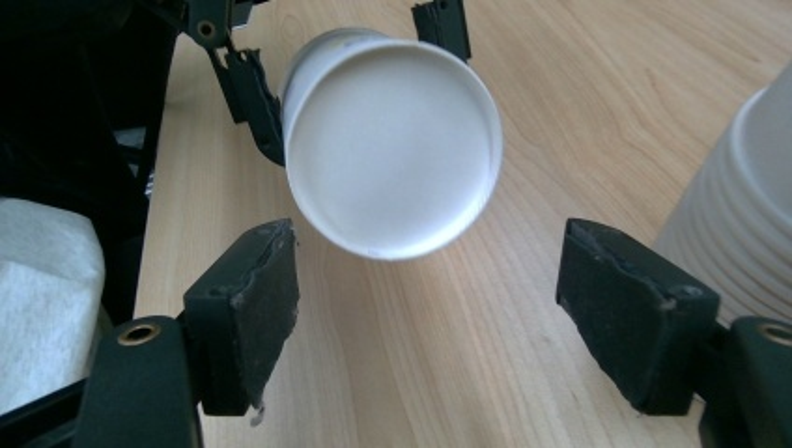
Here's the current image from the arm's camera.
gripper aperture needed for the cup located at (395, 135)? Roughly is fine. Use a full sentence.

In reality, the cup located at (395, 135) is 2 inches wide.

